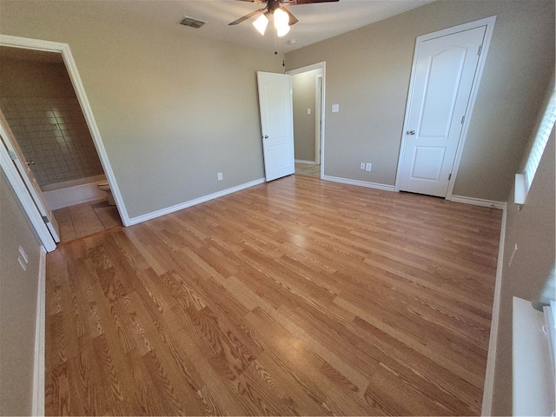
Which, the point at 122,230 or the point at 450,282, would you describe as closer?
the point at 450,282

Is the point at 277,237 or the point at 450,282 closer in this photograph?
the point at 450,282

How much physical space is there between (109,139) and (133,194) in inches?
28.2

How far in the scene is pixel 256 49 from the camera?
3.67m

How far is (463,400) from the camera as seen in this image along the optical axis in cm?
96

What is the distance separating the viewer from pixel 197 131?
3.27 m

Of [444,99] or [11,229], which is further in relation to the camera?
[444,99]

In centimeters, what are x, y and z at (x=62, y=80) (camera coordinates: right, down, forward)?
(-381, -227, 372)

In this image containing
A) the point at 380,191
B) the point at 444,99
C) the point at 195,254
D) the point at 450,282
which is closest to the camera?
the point at 450,282

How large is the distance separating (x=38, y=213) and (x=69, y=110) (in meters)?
2.79

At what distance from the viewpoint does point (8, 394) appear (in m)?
0.86

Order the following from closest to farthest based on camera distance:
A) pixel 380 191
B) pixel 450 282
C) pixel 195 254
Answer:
pixel 450 282 < pixel 195 254 < pixel 380 191

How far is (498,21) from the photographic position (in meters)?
2.24

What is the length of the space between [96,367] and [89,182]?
4241 mm

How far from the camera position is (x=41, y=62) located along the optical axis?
3455 millimetres

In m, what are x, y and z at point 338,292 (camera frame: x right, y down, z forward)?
(0.45, 0.63, 1.58)

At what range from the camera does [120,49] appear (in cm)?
243

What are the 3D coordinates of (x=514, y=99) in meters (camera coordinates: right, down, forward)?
(2.62, -1.21, 2.32)

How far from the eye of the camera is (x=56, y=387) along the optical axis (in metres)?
1.10

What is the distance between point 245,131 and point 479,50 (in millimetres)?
3267

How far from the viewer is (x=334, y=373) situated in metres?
1.09

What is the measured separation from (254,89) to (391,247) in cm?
343

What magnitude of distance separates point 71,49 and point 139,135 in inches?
37.5
